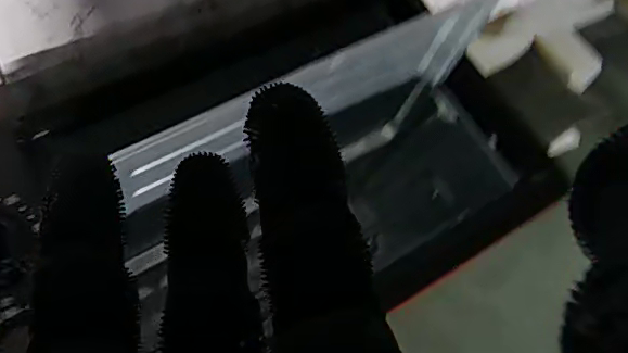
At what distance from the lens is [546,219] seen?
0.89 metres

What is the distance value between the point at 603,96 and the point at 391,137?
80.0 cm

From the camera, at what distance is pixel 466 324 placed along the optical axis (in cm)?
80.4

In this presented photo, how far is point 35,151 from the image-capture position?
0.938 feet

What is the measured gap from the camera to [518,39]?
3.372 feet

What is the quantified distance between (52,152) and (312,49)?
6.65 inches

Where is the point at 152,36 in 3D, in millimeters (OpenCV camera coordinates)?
(-95, -82, 332)

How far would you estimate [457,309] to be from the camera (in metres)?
0.81

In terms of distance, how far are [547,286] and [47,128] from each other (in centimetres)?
73.1

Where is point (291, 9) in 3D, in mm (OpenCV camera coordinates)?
(-16, -117, 407)

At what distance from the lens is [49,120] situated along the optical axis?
0.29 meters

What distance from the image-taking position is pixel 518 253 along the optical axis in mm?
857

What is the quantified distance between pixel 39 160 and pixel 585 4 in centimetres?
111.0

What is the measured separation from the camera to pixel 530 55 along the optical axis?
3.485 ft

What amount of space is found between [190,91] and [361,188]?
217mm

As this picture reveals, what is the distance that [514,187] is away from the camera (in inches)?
14.43

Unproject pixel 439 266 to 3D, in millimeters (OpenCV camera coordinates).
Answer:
(62, 45, 330)
